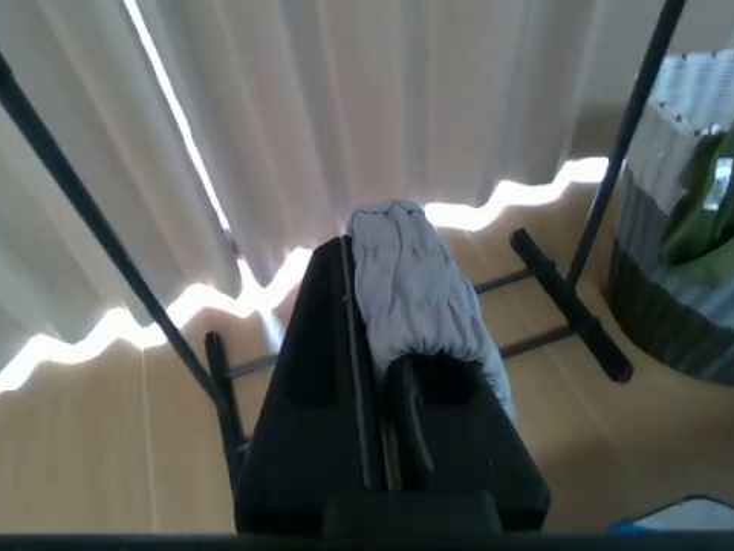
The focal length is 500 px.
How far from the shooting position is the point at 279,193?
3.228 ft

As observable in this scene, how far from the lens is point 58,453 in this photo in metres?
0.890

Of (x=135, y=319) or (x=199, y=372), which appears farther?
(x=135, y=319)

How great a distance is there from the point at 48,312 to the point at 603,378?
3.693 ft

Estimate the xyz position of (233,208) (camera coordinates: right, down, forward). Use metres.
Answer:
(-0.263, -0.131, 0.953)

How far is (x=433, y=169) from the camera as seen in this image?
108.5 cm

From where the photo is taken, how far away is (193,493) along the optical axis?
858mm

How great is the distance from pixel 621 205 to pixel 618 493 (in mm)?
497

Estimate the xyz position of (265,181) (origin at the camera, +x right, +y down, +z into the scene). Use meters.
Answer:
(-0.199, -0.183, 0.949)

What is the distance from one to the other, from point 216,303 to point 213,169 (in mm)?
348

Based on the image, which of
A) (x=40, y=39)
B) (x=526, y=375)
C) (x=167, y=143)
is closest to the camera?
(x=40, y=39)

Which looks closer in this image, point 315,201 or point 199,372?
point 199,372

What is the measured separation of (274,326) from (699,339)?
0.795 m

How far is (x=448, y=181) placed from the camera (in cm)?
112.4

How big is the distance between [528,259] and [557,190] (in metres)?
0.223

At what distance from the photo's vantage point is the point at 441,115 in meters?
0.991

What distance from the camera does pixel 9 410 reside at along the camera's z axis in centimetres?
94.7

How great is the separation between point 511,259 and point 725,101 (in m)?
0.473

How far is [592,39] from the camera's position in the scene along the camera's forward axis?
0.987 m

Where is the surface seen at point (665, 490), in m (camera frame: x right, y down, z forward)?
(0.486, 0.352, 0.854)

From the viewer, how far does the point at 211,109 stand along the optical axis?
0.809 metres

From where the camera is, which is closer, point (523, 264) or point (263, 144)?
point (263, 144)

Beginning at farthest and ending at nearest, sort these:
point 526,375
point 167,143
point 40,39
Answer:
point 526,375 > point 167,143 > point 40,39
